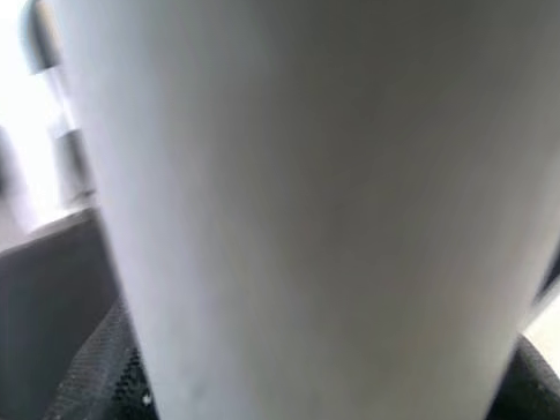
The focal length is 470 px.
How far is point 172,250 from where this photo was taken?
57mm

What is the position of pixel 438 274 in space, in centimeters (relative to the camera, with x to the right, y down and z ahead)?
(1.8, 0.8, 5.6)

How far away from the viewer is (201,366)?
0.205 ft

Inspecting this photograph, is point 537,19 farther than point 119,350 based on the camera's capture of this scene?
No

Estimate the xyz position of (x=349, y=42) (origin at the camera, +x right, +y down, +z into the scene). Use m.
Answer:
(0.007, -0.016, 0.044)

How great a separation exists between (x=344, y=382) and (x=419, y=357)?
0.010m

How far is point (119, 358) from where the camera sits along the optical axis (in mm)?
65

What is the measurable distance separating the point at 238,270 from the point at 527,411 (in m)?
0.045

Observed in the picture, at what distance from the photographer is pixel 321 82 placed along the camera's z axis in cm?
4.6

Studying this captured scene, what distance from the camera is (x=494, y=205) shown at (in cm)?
5.4

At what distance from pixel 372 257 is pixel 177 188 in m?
0.024

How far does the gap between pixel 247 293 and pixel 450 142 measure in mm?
29

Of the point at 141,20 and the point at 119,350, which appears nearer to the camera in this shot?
the point at 141,20

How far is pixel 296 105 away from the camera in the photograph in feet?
0.155

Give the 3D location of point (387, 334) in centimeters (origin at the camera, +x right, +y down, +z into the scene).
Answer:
(1.3, 1.5, 6.0)

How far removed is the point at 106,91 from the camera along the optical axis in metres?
0.051

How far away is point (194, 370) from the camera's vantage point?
0.206 feet

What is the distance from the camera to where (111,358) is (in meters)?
0.065

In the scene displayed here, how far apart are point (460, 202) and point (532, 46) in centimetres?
1.7

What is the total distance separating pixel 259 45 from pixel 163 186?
0.019 metres
